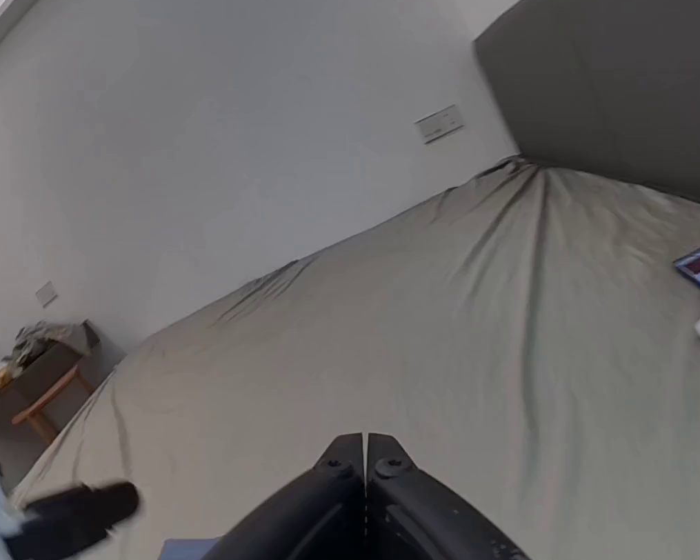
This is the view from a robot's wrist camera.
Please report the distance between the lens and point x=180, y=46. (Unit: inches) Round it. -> 53in
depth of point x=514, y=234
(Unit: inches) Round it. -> 33in
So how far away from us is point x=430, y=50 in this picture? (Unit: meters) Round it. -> 1.33m
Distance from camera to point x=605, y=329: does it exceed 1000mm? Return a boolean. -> false
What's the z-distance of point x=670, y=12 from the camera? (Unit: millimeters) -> 348mm
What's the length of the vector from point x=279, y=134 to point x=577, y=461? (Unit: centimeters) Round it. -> 147cm
